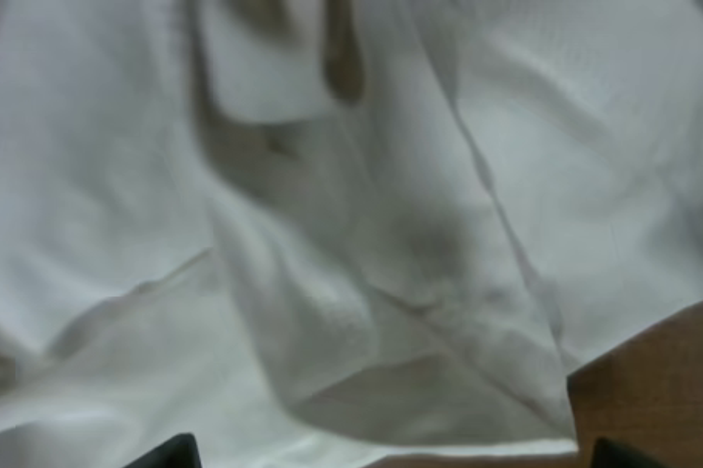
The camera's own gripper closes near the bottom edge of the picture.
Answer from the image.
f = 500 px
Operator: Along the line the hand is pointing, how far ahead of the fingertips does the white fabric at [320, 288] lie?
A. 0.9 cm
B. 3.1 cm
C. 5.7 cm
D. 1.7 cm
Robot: C
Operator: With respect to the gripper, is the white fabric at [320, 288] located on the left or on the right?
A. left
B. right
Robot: A
